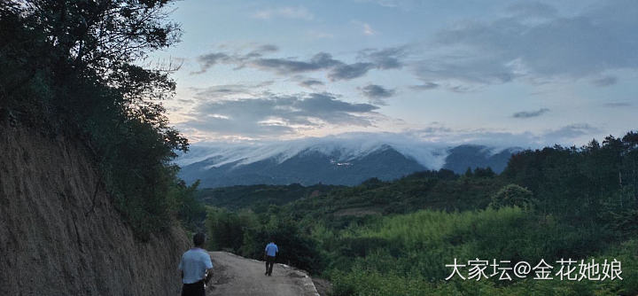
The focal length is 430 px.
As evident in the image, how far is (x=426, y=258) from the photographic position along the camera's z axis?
98.7 feet

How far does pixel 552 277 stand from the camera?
18.2 meters

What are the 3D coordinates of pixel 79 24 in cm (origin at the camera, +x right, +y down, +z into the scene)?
(-536, -277, 973)

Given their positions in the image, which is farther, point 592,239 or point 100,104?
point 592,239

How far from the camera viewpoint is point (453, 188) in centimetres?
6675

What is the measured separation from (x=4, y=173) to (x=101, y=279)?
3.10 m

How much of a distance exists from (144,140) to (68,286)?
5.81 m

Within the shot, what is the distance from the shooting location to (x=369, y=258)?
32.5m

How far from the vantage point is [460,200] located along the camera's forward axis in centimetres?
5781

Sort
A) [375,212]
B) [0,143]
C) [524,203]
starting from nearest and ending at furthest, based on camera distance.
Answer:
[0,143] → [524,203] → [375,212]

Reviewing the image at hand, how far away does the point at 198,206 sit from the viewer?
153ft

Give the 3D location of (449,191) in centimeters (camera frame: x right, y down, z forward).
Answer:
(1969, 661, 6550)

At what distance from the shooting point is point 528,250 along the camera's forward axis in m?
27.7

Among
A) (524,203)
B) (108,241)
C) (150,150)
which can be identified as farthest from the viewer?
(524,203)

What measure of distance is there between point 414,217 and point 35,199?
38.3 meters

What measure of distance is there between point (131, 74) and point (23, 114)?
3675mm

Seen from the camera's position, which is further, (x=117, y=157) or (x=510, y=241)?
(x=510, y=241)

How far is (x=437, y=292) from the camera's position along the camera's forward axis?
14820 millimetres

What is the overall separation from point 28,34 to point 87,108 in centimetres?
234

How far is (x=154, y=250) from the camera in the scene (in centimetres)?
1362

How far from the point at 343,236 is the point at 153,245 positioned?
96.8 feet

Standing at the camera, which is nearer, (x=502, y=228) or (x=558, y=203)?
(x=502, y=228)

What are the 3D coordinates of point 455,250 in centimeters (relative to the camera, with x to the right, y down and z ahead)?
(965, 726, 3083)
